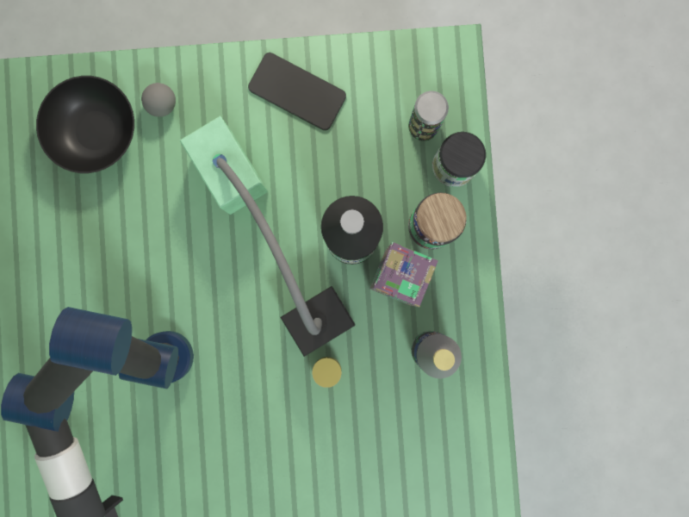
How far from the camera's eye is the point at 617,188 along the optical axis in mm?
2057

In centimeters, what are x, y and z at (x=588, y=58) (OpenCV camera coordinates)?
(67.1, -55.0, 207.5)

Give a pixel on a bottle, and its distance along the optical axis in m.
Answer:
[351,229], 0.983 m

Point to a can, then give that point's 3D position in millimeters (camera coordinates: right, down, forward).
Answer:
(428,115), at (130, -220, 1167)

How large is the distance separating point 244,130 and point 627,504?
146.4cm

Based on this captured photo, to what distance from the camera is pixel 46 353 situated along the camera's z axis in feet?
4.230

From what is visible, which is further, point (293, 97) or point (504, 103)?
point (504, 103)

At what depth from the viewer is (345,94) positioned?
1.298 m

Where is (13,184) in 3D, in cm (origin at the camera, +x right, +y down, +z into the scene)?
(-57.2, -12.7, 130.3)

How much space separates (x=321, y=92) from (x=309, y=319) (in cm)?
45.1

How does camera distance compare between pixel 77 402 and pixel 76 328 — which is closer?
pixel 76 328

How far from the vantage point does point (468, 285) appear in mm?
1288

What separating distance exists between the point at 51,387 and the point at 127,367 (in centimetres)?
9.5

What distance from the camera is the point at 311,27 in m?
2.085

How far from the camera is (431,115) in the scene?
3.830 feet

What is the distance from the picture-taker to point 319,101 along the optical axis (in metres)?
1.297

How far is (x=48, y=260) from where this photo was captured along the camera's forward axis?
1.297 metres

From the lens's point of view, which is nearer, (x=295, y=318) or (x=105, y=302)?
(x=295, y=318)

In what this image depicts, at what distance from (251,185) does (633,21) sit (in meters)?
1.400
